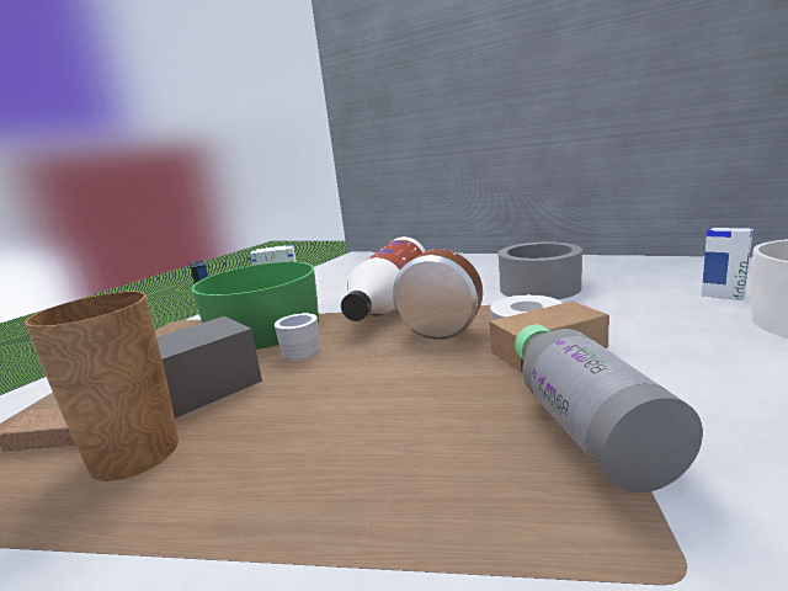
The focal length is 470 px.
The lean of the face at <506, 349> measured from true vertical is 0 deg.
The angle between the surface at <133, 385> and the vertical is 2 deg.
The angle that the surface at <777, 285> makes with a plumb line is 2 deg.
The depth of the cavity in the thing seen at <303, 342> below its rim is 3 centimetres.
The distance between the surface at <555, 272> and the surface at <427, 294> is 17 centimetres.
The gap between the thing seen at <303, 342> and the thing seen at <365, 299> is 3 centimetres.
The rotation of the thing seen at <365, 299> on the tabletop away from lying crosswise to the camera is 74 deg.
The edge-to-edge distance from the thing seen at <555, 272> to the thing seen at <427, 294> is 10 centimetres.
